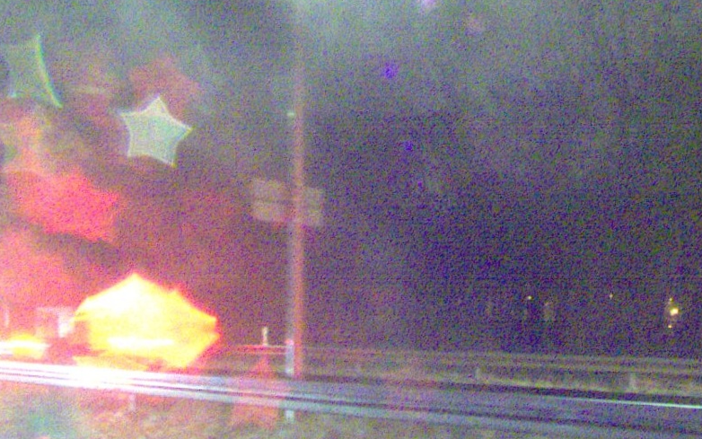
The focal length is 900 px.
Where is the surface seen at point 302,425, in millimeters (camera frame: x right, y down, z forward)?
(-477, 2069, 9182)

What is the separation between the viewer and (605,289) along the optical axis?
2564 centimetres

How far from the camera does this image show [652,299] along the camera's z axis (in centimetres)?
2197

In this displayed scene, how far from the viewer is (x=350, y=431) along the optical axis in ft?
28.5

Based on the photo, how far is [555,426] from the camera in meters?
6.78

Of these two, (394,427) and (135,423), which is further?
(135,423)

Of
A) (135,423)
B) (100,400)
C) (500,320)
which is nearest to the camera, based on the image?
(135,423)

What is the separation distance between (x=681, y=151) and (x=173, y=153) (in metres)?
33.8

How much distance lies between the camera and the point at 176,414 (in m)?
11.1

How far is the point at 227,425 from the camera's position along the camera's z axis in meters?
9.79

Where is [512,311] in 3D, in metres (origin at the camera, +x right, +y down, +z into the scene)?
(4.94, 2.73, 26.80)

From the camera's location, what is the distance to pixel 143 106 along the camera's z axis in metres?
47.3

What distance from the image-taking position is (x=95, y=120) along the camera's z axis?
4546 centimetres

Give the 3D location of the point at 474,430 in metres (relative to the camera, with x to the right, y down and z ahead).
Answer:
(1.13, 1.85, 7.93)

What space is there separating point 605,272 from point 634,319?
3369 mm

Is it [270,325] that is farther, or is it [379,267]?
[379,267]

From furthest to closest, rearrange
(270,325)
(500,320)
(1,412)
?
(270,325)
(500,320)
(1,412)

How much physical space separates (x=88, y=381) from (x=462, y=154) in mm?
33022

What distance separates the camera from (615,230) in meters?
25.3

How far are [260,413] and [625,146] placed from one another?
28.2m

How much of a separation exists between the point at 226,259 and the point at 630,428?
7382cm

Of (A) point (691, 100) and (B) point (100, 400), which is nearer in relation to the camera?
(B) point (100, 400)

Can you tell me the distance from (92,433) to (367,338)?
18949 mm
